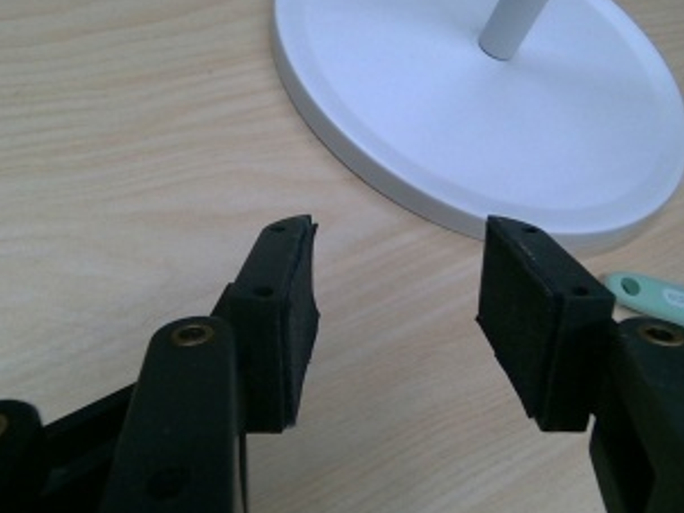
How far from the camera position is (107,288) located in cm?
14.7

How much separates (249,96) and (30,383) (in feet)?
0.406

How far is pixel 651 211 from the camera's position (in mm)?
197

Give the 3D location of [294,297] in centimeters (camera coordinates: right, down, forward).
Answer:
(-0.8, 0.7, 8.5)

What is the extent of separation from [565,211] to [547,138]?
0.123 feet

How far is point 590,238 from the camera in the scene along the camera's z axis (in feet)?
0.614

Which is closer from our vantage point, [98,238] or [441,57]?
[98,238]

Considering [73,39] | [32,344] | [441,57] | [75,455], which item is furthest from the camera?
[441,57]

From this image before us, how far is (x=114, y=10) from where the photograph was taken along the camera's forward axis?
0.201 m

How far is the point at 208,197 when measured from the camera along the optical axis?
0.169 metres

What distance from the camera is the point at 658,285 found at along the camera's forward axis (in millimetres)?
183

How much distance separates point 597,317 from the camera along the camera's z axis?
0.253 feet

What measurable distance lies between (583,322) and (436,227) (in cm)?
10.8

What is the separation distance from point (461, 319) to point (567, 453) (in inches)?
2.10

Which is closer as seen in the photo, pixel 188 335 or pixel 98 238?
pixel 188 335

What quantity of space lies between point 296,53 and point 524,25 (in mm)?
102

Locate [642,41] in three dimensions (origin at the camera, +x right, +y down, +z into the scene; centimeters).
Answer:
(16.6, -11.8, 25.9)

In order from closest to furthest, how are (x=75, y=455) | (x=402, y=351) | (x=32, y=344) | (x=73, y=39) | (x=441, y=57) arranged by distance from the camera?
(x=75, y=455) < (x=32, y=344) < (x=402, y=351) < (x=73, y=39) < (x=441, y=57)

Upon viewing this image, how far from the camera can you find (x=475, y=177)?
0.185 meters

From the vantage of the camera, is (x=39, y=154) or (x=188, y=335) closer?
(x=188, y=335)

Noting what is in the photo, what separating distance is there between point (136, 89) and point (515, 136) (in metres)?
0.150

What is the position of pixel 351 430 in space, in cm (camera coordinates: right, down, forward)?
(0.3, 5.0, 14.1)

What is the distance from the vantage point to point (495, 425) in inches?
5.94
